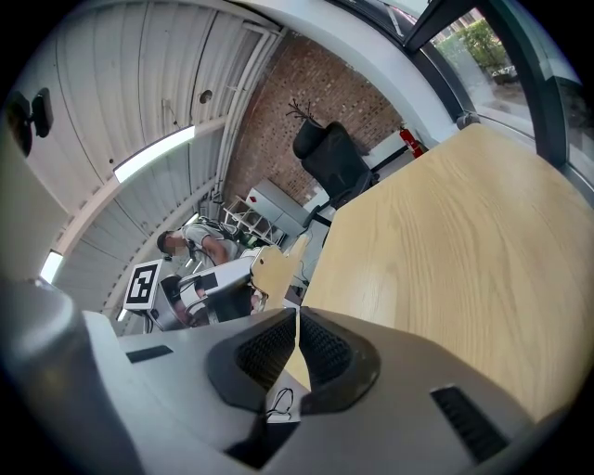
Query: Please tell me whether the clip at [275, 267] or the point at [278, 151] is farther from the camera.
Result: I think the point at [278, 151].
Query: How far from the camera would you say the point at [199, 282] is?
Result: I'd estimate 0.5 feet.
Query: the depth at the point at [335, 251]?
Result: It's 1.4 feet away.
